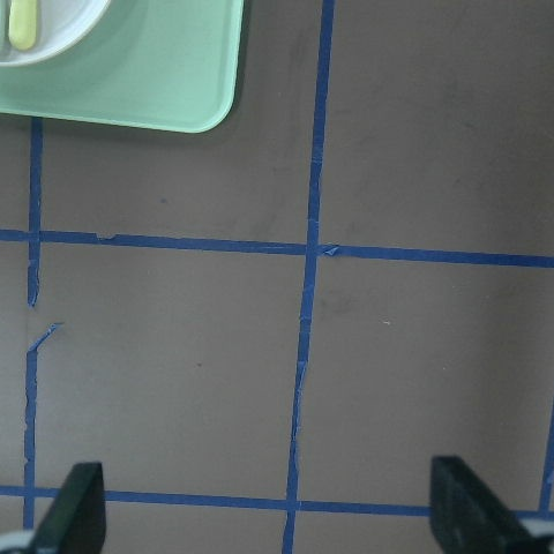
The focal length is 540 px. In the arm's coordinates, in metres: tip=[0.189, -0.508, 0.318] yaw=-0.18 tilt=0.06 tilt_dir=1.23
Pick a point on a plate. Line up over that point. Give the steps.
Plate: pixel (73, 24)
Going straight down, the gripper lands at: (237, 327)
Error right in the picture ≈ -0.132 m
Error up in the picture ≈ 0.261 m
Picture right, in the arm's axes = (cos(yaw), sin(yaw)) = (cos(-0.18), sin(-0.18)) = (0.984, -0.179)
Picture up, in the arm's axes = (-sin(yaw), cos(yaw)) = (0.179, 0.984)
Move = error right * picture right + error up * picture up = -0.132 * (0.984, -0.179) + 0.261 * (0.179, 0.984) = (-0.083, 0.280) m
Target = tip + move = (0.189, -0.508) + (-0.083, 0.280) = (0.106, -0.228) m
Length of the move = sqrt((-0.083)^2 + 0.280^2) = 0.292 m
Lined up before the move (within 0.02 m)? 0.292 >= 0.02, so no
